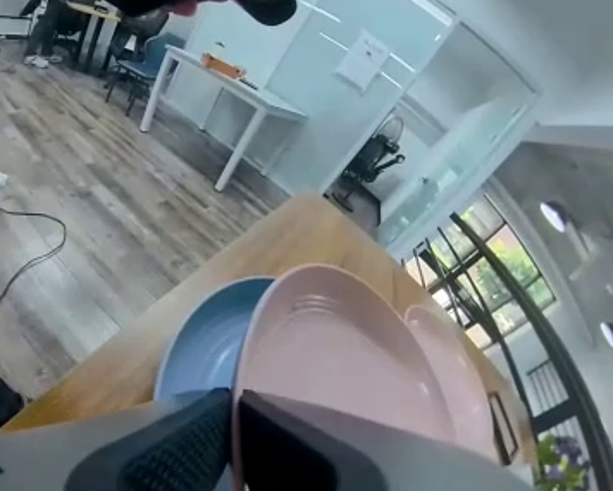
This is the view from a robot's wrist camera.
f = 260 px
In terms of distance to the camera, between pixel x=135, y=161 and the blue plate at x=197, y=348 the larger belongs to pixel x=135, y=161.
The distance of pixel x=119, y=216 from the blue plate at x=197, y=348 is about 4 feet.
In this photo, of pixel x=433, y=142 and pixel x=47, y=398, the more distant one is pixel x=433, y=142.
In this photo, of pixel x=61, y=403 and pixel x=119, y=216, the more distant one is pixel x=119, y=216.
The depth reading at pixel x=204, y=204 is 6 feet.
